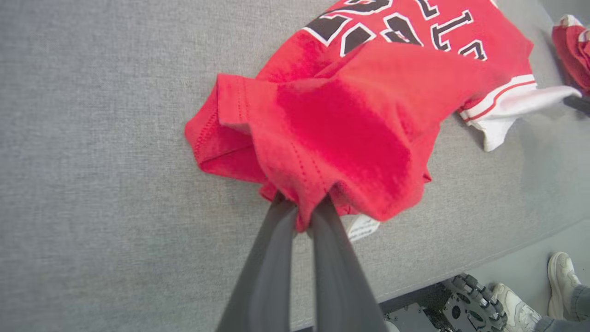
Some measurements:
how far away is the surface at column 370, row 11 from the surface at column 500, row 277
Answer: 77.4 cm.
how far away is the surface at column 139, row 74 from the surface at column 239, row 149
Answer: 8.0 cm.
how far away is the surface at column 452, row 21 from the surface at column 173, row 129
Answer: 24.3 cm.
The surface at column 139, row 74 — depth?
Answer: 14.1 cm.
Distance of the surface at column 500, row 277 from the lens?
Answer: 58.3 cm.
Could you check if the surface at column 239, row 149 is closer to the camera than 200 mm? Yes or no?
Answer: Yes.
